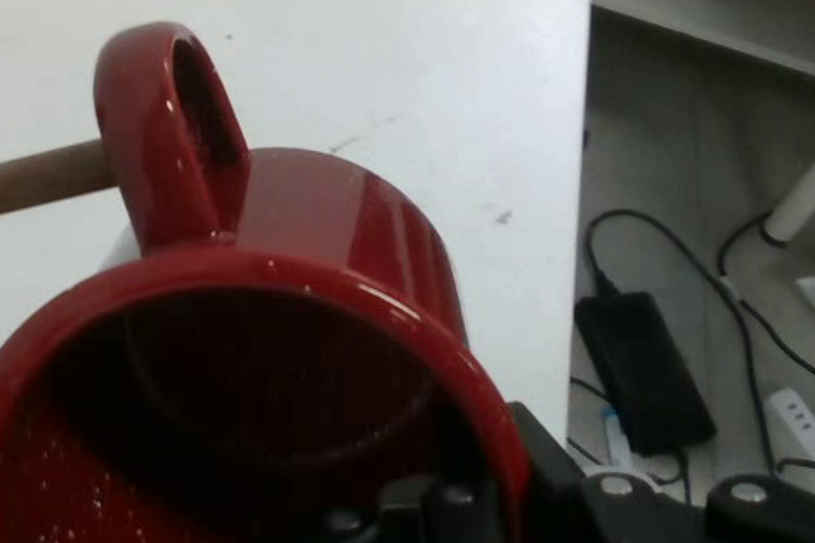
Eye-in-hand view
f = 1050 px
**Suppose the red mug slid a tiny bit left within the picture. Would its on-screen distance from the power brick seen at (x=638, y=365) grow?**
Yes

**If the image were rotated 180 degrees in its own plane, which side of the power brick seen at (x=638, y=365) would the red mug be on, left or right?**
Right

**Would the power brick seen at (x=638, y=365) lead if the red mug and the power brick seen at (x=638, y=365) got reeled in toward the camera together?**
No

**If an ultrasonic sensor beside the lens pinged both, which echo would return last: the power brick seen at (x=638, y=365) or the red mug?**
The power brick

